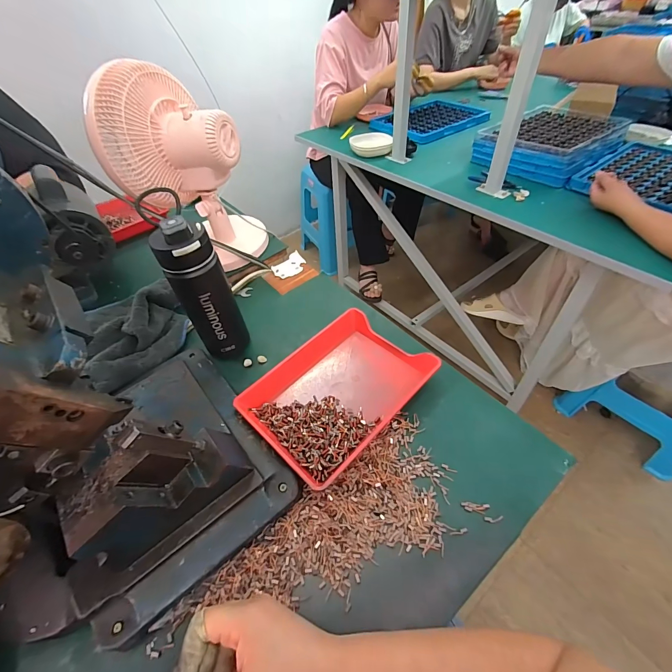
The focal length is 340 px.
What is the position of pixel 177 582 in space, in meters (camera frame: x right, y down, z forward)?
(-0.159, 0.246, 0.343)

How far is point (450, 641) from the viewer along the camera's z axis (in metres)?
0.28

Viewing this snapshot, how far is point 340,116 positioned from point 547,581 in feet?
5.27

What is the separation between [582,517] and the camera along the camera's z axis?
40.36 inches

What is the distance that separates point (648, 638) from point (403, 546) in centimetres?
99.1

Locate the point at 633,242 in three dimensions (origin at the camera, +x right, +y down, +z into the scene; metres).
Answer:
(0.645, -0.202, 0.742)

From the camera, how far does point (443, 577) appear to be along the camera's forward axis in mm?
343

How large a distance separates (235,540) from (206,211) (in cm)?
58.1

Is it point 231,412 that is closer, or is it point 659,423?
point 231,412

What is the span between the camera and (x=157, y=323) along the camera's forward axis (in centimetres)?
57.7

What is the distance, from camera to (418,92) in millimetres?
1232

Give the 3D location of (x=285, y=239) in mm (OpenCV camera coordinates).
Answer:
(-331, -637, 2252)

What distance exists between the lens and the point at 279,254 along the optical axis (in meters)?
0.76

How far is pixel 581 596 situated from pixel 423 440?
0.90 meters

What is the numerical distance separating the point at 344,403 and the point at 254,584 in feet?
0.75

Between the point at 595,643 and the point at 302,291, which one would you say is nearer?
the point at 302,291

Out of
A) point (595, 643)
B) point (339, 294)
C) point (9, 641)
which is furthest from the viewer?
point (595, 643)

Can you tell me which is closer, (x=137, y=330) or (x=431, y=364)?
(x=431, y=364)

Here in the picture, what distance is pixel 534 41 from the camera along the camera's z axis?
65.8cm

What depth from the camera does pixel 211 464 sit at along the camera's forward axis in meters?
0.37

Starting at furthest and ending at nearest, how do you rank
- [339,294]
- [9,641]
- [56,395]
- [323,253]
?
[323,253] → [339,294] → [9,641] → [56,395]

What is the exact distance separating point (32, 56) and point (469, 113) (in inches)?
57.78

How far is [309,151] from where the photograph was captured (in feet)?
5.03
